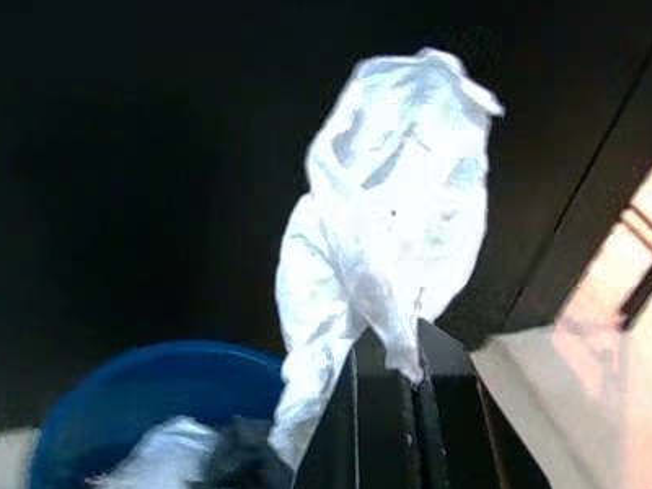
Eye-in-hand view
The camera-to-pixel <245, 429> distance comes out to 72.4 centimeters.
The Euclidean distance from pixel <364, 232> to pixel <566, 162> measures 85.0 centimeters.
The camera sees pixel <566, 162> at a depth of 88.8 centimeters.
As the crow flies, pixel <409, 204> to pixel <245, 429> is 65.2 centimeters.
